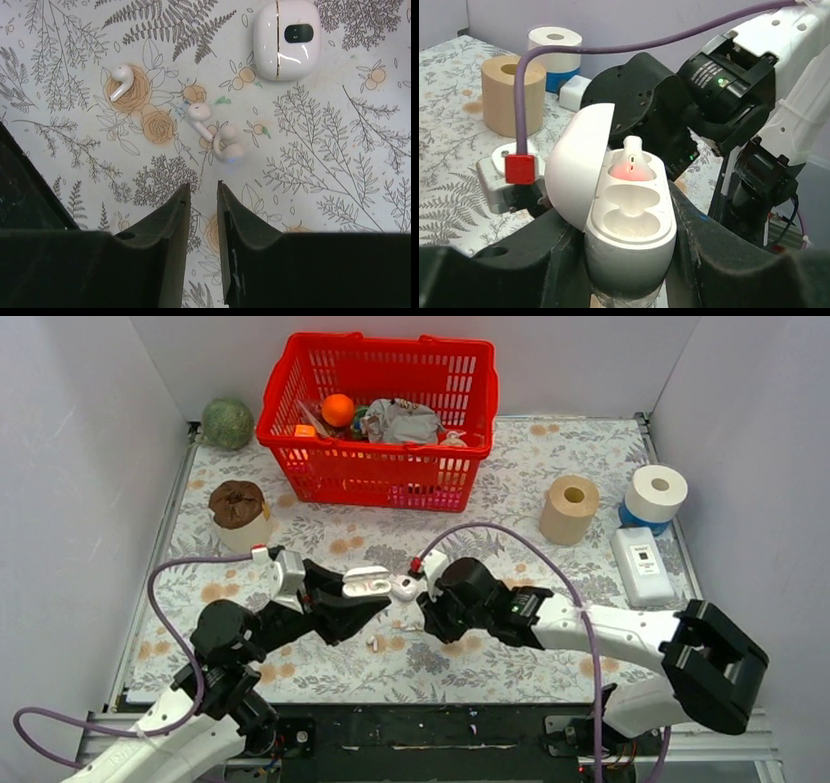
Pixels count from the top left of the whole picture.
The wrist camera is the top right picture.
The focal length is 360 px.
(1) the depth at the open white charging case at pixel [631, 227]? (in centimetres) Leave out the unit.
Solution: 9.1
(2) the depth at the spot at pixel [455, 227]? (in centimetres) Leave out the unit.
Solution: 46.7
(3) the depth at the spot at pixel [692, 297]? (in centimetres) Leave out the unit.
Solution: 6.7
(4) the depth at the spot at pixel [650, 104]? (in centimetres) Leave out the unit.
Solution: 22.8
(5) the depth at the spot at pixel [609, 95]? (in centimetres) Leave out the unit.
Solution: 24.3
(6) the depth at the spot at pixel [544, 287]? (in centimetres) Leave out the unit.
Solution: 6.4
